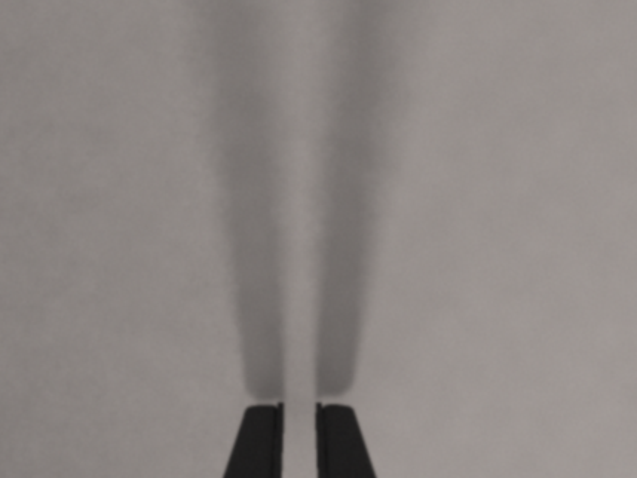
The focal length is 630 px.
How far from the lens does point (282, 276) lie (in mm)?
119

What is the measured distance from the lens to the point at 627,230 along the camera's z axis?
0.12 metres

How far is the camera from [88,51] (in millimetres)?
104

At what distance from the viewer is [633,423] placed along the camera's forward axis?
5.25 inches

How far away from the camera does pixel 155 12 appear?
0.10 metres
